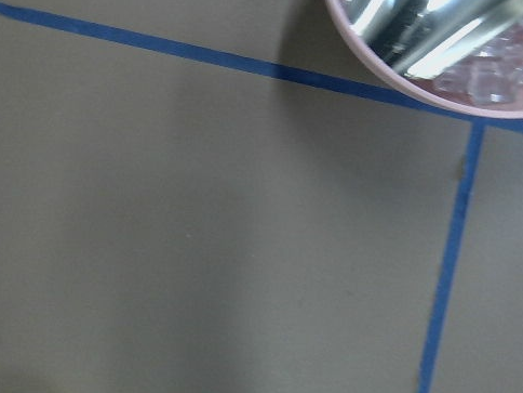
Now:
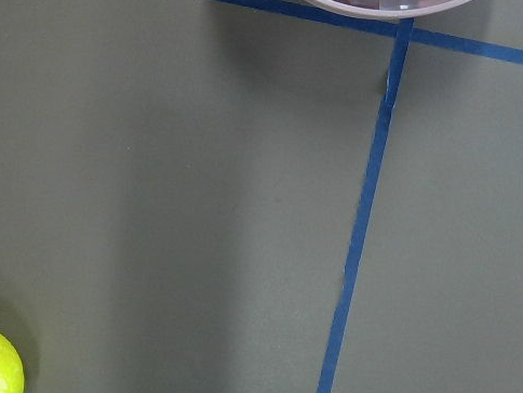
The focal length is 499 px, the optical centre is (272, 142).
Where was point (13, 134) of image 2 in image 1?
[62, 220]
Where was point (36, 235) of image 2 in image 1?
[83, 332]
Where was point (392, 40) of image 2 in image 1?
[469, 124]
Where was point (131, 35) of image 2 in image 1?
[195, 114]
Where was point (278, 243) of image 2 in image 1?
[350, 339]
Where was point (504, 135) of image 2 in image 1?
out of view
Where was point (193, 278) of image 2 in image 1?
[258, 380]
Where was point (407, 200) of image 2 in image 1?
[487, 293]
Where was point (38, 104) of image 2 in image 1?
[91, 187]
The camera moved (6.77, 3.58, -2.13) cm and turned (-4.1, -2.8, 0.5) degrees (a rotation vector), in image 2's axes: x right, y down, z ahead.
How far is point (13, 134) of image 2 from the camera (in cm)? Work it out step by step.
Same point in image 1: (62, 220)
Lens distortion: small
With the camera's turn undone = (62, 220) rotated by (4.1, 2.8, -0.5) degrees = (92, 184)
Parallax in x = 92 - 13 = 79 px
Pixels from centre = 92 - 272 = -180 px
Depth = (focal length * move right - pixels from centre * move ahead) / parallax = (499 * 6.77 - (-180) * (-2.13)) / 79 = (3378.23 - 383.4) / 79 = 2994.83 / 79 = 37.9 cm
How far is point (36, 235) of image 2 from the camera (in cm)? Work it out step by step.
Same point in image 1: (83, 332)
Lens distortion: small
With the camera's turn undone = (83, 332) rotated by (4.1, 2.8, -0.5) degrees = (116, 291)
Parallax in x = 116 - 36 = 80 px
Pixels from centre = 116 - 272 = -156 px
Depth = (focal length * move right - pixels from centre * move ahead) / parallax = (499 * 6.77 - (-156) * (-2.13)) / 80 = (3378.23 - 332.28) / 80 = 3045.95 / 80 = 38.1 cm
